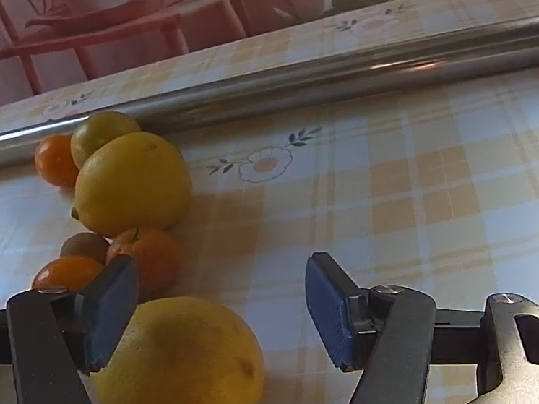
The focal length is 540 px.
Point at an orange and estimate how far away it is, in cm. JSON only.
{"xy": [156, 254], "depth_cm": 24.4}
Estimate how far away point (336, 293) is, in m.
0.11
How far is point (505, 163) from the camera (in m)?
0.23
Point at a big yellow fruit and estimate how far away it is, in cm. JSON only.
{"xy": [136, 182], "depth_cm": 26.2}
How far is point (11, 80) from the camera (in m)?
0.95
